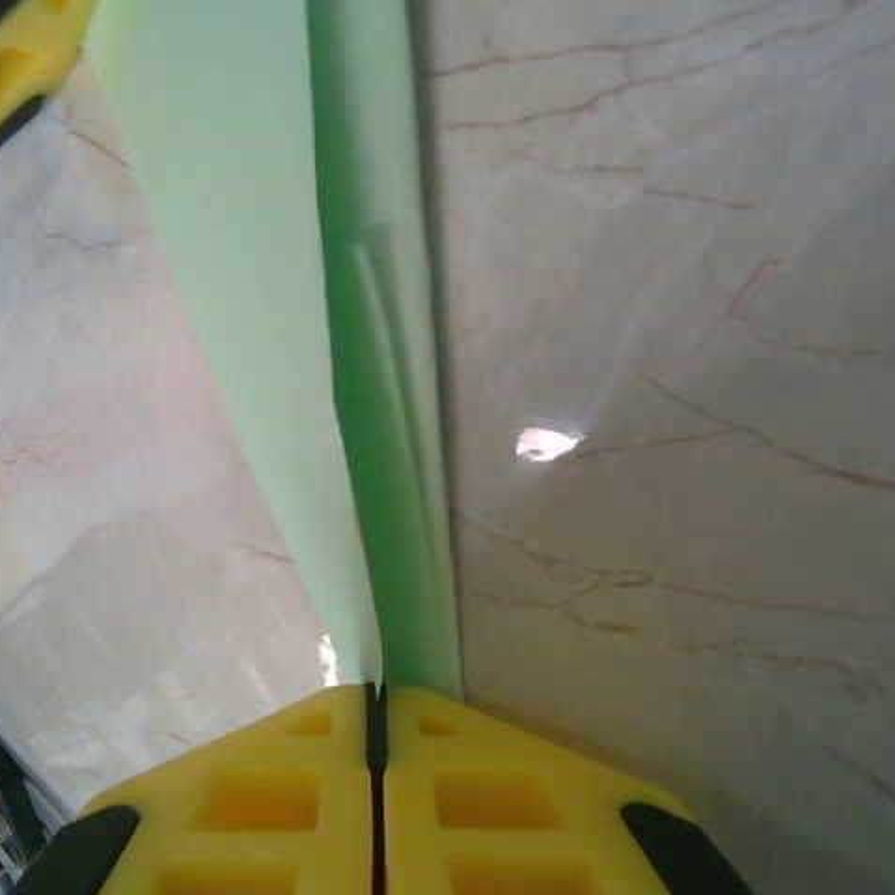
which direction should the robot hand go, and how much, to face the pale green paper at pixel (202,79) straight on
Report lengths in meters. A rough figure will do. Format: JSON Positive means right and down. Answer: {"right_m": -0.02, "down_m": -0.07}
Give me the depth of the pale green paper at pixel (202,79). Report lengths in meters. A rough figure will do. Format: JSON Answer: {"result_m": 0.08}
